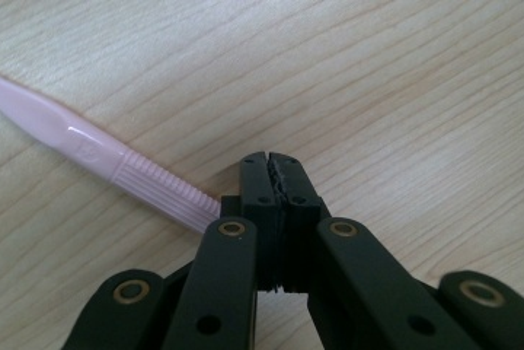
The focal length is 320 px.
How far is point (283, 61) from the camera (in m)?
0.104
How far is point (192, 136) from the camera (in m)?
0.103
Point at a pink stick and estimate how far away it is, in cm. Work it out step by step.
Location: (93, 153)
Edge pixels: (58, 150), (78, 116)
Apparent span = sqrt((78 - 58)**2 + (150 - 116)**2) = 39 px
True span ~ 1.2 cm
Depth = focal length * true span / apparent span = 320 * 1.2 / 39 = 9.8 cm
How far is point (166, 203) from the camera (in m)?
0.104
